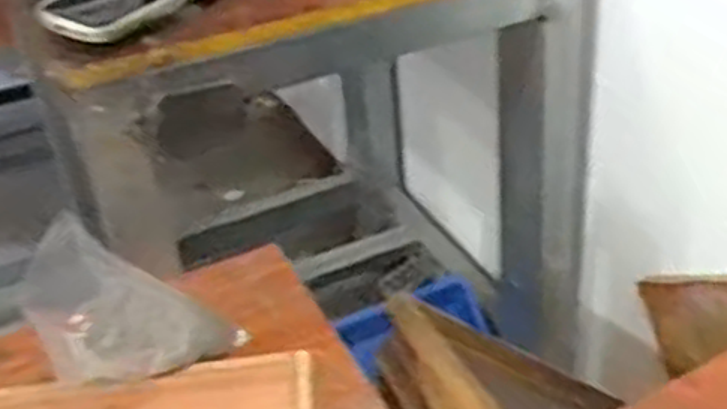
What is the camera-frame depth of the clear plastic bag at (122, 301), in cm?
71.9
